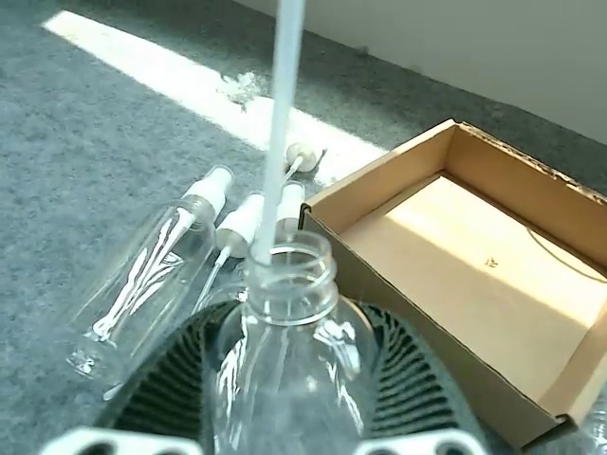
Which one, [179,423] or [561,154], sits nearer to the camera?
[179,423]

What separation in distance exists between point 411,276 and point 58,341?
18.8cm

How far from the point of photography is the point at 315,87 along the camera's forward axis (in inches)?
15.86

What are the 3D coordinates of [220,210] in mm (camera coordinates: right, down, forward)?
(-56, -10, 257)

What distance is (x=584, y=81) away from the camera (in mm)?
374

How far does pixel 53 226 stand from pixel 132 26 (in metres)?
0.289

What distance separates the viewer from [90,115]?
330mm

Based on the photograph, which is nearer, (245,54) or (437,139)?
(437,139)

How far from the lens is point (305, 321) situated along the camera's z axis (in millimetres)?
108

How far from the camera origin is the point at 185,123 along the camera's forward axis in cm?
33.8

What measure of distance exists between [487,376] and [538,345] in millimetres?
69

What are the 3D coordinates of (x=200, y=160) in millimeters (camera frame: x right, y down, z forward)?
(-82, -49, 308)

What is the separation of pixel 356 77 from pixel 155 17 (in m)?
0.232

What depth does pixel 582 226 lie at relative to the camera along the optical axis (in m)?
0.277

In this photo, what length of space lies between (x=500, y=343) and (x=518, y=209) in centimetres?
11.5

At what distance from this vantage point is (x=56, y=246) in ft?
0.788

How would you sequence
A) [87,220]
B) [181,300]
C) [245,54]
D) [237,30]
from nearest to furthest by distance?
1. [181,300]
2. [87,220]
3. [245,54]
4. [237,30]

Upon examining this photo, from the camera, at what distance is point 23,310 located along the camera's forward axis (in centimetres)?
21.1

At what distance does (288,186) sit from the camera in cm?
28.2

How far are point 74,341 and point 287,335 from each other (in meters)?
0.147

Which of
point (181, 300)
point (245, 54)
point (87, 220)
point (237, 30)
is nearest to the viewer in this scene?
point (181, 300)

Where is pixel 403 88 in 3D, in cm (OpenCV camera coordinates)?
(8.8, -13.8, 42.3)
